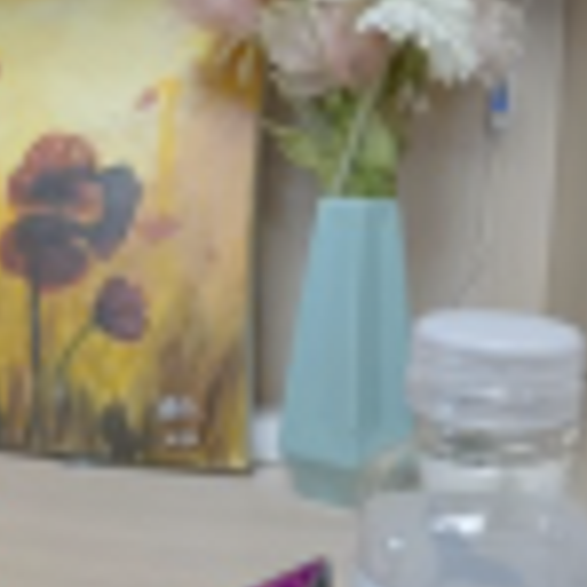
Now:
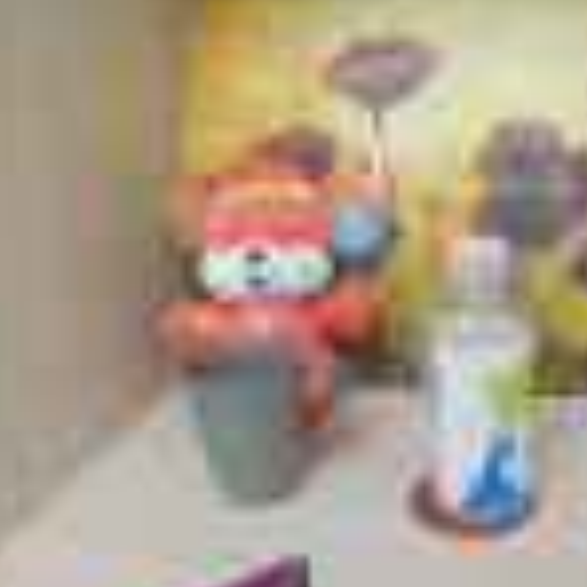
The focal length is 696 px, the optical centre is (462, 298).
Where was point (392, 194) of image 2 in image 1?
out of view
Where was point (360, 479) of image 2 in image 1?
out of view
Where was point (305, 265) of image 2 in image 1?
out of view
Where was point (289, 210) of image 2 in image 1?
out of view
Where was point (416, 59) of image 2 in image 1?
out of view
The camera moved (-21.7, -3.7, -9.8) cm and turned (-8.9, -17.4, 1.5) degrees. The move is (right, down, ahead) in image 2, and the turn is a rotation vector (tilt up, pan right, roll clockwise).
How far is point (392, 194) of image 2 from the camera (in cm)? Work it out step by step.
Same point in image 1: out of view, so can't triangulate
Depth ≈ 62.7 cm
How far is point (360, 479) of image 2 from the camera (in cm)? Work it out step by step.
Same point in image 1: out of view, so can't triangulate
Depth ≈ 50.4 cm
